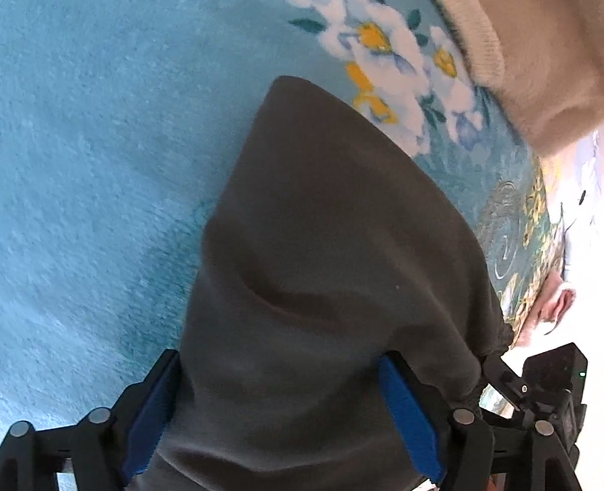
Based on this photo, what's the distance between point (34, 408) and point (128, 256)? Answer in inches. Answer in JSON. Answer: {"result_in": 4.1}
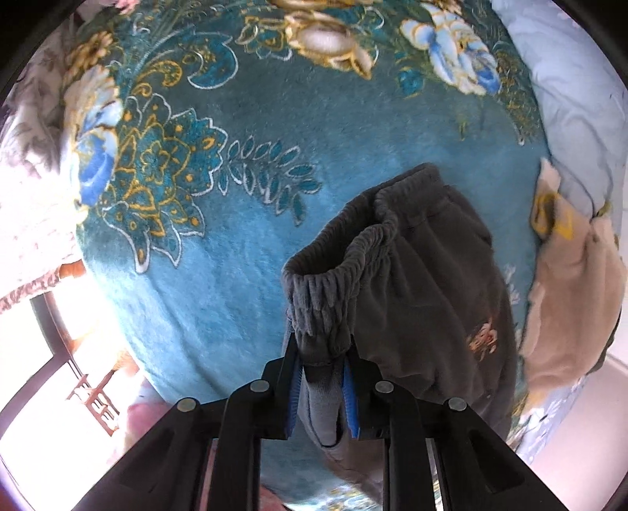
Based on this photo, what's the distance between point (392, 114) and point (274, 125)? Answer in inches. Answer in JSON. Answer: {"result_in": 5.1}
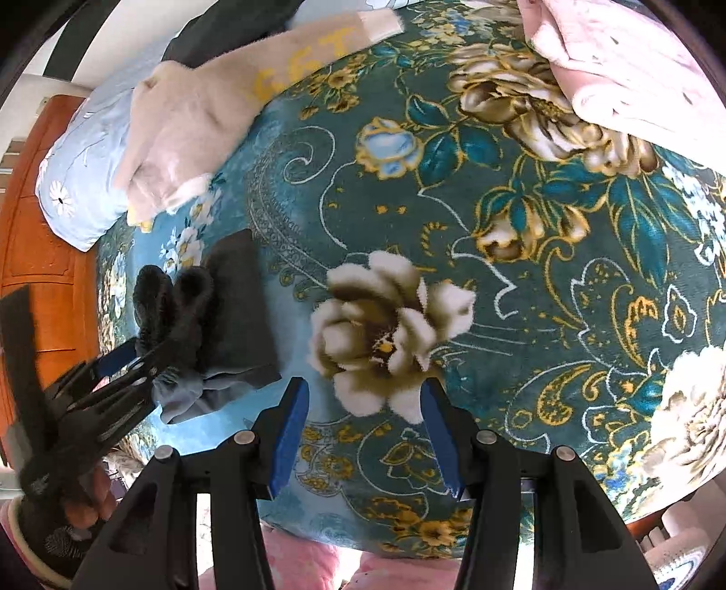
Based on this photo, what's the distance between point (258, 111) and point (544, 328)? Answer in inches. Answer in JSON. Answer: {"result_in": 16.9}
